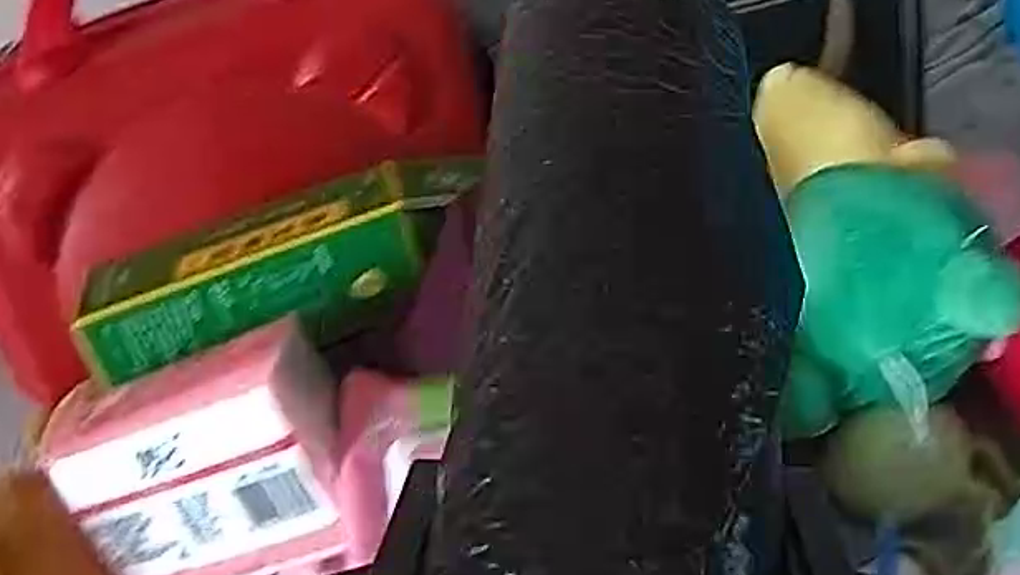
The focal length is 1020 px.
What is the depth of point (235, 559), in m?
0.364
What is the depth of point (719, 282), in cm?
10.3
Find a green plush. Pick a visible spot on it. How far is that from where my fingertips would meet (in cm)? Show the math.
Where the fingertips would meet: pixel (599, 498), depth: about 13.1 cm
Green plush: pixel (914, 289), depth: about 40.9 cm
Forward = object depth - fingertip depth = 40.9 - 13.1 = 27.8 cm
Right of the fingertips: about 13.0 cm
Down from the fingertips: about -1.1 cm
Straight-line distance = sqrt(forward^2 + right^2 + down^2) = sqrt(27.8^2 + 13.0^2 + (-1.1)^2) = 30.7 cm
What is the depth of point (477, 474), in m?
0.092
